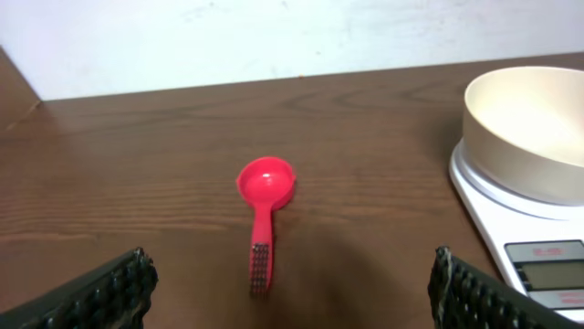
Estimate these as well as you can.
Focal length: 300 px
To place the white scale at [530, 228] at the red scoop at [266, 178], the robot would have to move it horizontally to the left in the image.
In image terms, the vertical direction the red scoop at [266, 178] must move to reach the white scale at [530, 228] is down.
